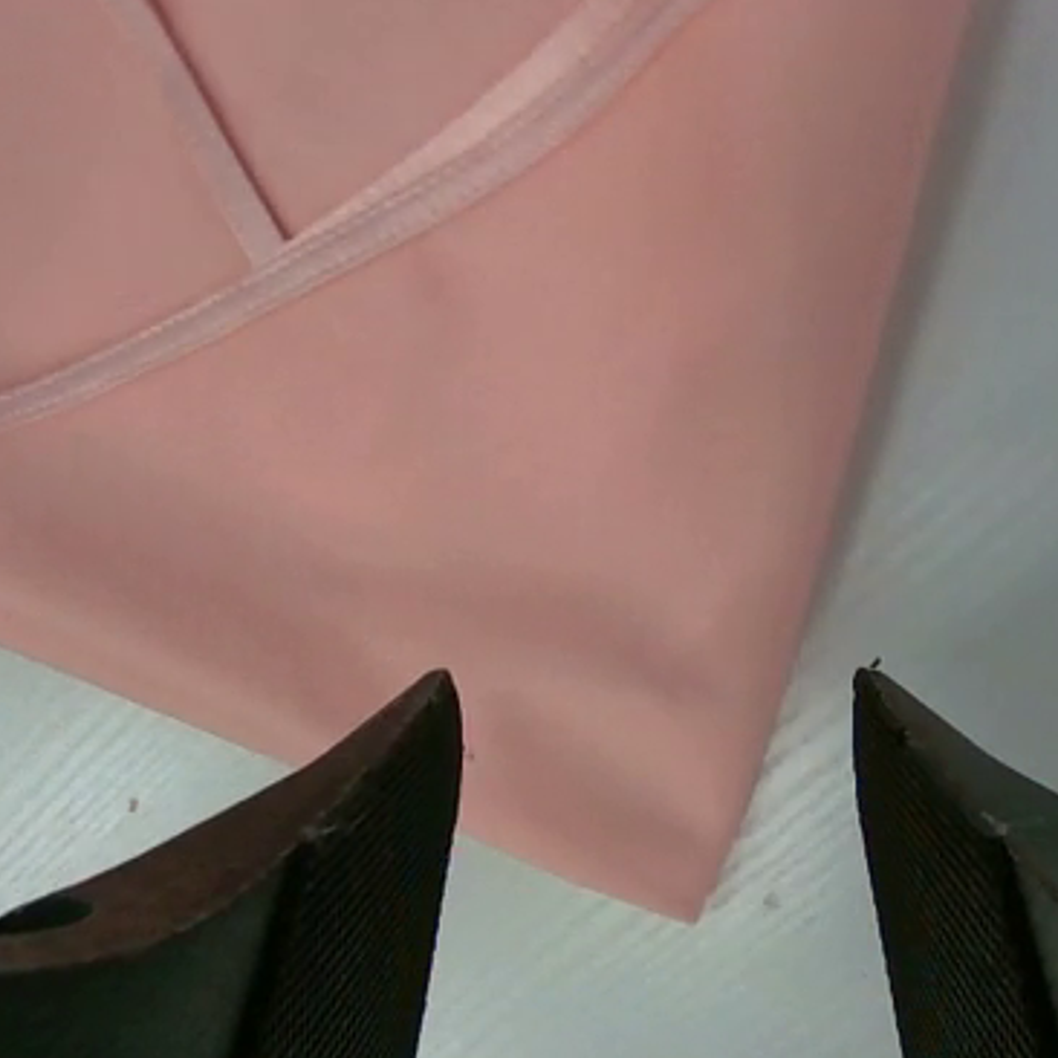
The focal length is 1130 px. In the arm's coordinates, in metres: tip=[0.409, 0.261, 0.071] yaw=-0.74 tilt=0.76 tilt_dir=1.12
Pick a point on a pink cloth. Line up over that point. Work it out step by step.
Pink cloth: pixel (339, 250)
Where the gripper would land: (736, 595)
Offset right in the image ≈ -0.076 m
Offset up in the image ≈ 0.063 m
Image right, in the arm's axes = (cos(yaw), sin(yaw)) = (cos(-0.74), sin(-0.74)) = (0.738, -0.674)
Image up, in the arm's axes = (-sin(yaw), cos(yaw)) = (0.674, 0.738)
Move = offset right × image right + offset up × image up = -0.076 × (0.738, -0.674) + 0.063 × (0.674, 0.738) = (-0.014, 0.098) m
Target = tip + move = (0.409, 0.261) + (-0.014, 0.098) = (0.395, 0.359) m
Length of the move = √((-0.014)² + 0.098²) = 0.099 m
Lined up before moving (within 0.02 m)? 0.099 ≥ 0.02, so no
